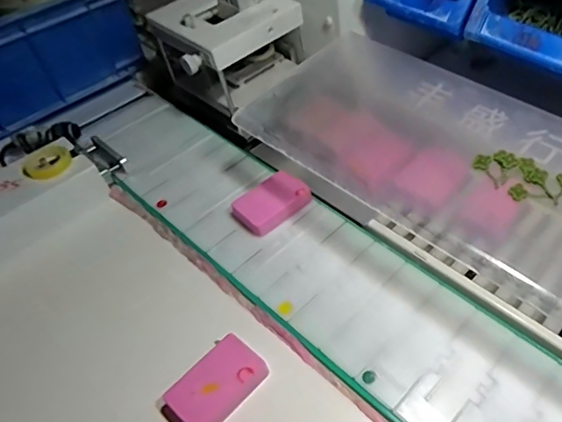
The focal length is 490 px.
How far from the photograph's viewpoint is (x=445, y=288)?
0.408 metres

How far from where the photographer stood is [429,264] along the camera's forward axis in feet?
1.434

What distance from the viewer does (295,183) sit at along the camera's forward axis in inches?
19.53

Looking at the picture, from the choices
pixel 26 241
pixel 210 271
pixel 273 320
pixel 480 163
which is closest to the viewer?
pixel 480 163

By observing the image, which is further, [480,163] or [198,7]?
[198,7]

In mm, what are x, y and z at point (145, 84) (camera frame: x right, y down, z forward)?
(-180, -174, 730)

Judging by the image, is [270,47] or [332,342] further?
[270,47]

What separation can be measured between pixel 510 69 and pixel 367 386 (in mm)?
471

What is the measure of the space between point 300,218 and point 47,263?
0.246 meters

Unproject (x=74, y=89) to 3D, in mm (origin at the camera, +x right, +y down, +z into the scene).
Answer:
(-253, -154, 687)

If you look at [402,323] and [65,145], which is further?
[65,145]

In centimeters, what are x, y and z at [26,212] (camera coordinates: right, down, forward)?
(-23.3, 0.2, 51.7)

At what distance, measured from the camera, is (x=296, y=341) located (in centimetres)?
41.0

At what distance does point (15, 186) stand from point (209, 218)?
0.187 meters

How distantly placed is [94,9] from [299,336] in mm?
484

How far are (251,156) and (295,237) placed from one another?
0.144m

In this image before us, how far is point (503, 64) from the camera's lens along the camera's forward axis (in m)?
0.610

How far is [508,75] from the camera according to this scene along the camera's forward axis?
616 mm

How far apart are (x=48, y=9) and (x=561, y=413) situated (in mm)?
654

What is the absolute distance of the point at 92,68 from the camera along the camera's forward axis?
69.0cm

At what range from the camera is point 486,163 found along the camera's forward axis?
0.364 metres

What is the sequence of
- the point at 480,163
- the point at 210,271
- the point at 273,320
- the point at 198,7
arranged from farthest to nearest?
the point at 198,7 > the point at 210,271 > the point at 273,320 > the point at 480,163

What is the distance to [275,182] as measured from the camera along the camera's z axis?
1.629 feet
